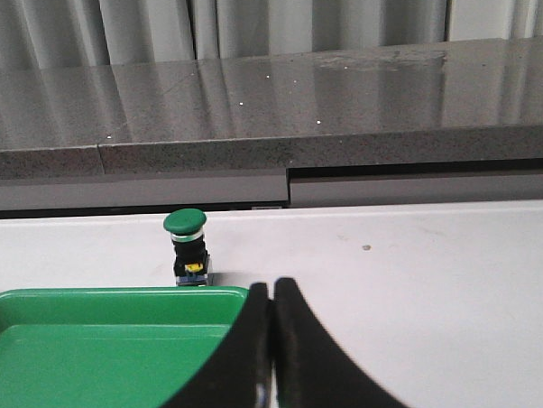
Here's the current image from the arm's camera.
<question>Identify the one closer to the camera: point 180,5 or the green button @ 187,246.</question>
<answer>the green button @ 187,246</answer>
<question>How much distance separates the camera from point 50,162, in m?</question>
<answer>0.542 metres</answer>
<question>Estimate how far from the lens point 180,13 is. Measure in m.</question>
<answer>1.084 metres</answer>
<question>how far between point 180,5 and point 50,162
Measure in m.</question>
<answer>0.690 metres</answer>
<question>please estimate depth for point 490,329
Measure in m.</question>
<answer>0.357 metres</answer>
<question>Looking at this photo, is point 206,383 farther from the camera than point 496,158? Yes or no?</question>
<answer>no</answer>
<question>How far off is point 242,382 from whoever took this picture, in m?</question>
<answer>0.071 metres</answer>
